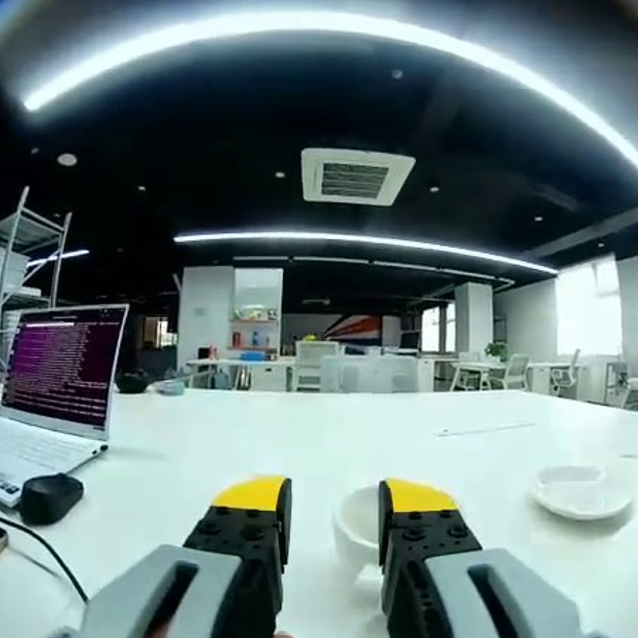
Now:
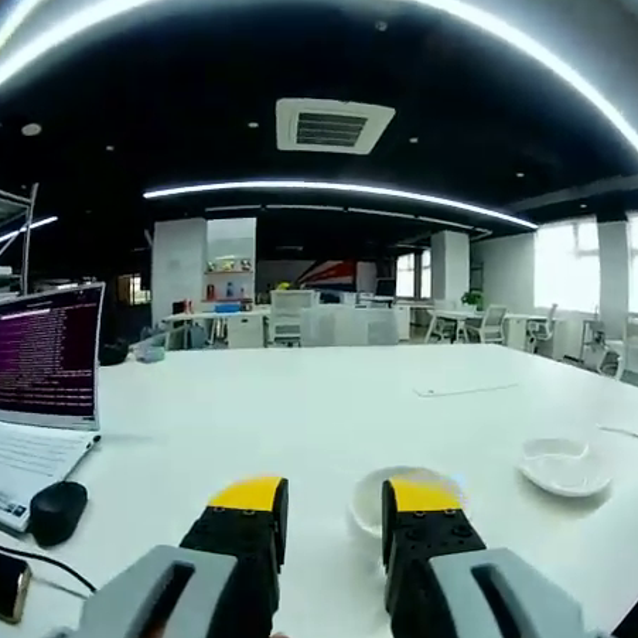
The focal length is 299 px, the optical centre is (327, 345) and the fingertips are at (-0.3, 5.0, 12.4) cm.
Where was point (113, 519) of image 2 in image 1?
[110, 517]
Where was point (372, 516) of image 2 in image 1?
[368, 530]
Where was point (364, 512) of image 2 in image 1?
[355, 524]
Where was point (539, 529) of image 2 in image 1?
[552, 554]
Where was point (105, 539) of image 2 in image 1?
[97, 534]
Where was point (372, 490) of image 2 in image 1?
[367, 502]
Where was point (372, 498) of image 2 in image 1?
[366, 511]
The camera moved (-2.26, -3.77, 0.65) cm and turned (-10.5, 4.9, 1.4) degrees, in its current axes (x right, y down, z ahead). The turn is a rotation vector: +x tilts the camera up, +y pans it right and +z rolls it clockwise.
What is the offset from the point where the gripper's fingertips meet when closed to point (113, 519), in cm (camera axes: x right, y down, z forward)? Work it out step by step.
In image 1: (110, 517)
Lens distortion: large, but it mostly cancels out here
Without the rotation = (110, 517) rotated by (10.5, -4.9, -1.4) degrees = (93, 464)
Shift in y = 464 - 519 = -55 px
Pixels from centre = 464 - 345 = 119 px
Depth = (focal length * move down - pixels from centre * move ahead) / shift = (299 * (-3.77) - 119 * 0.65) / (-55) = (-1127.23 - 77.35) / (-55) = -1204.58 / (-55) = 21.9 cm
Right of the camera ≈ -23.0 cm
Down from the camera ≈ 18.7 cm
From the fingertips = (right, down, depth) - fingertips = (-23.0, 18.7, 21.9) - (-0.3, 5.0, 12.4) = (-22.7, 13.7, 9.5) cm
Between the fingers? no
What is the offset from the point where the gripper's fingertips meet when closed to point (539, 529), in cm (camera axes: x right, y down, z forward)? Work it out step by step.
In image 1: (552, 554)
Lens distortion: large, but it mostly cancels out here
Without the rotation = (552, 554) rotated by (10.5, -4.9, -1.4) degrees = (499, 468)
Shift in y = 468 - 529 = -61 px
Pixels from centre = 468 - 345 = 123 px
Depth = (focal length * move down - pixels from centre * move ahead) / shift = (299 * (-3.77) - 123 * 0.65) / (-61) = (-1127.23 - 79.95) / (-61) = -1207.18 / (-61) = 19.8 cm
Right of the camera ≈ 21.2 cm
Down from the camera ≈ 18.3 cm
From the fingertips = (right, down, depth) - fingertips = (21.2, 18.3, 19.8) - (-0.3, 5.0, 12.4) = (21.5, 13.3, 7.4) cm
Between the fingers? no
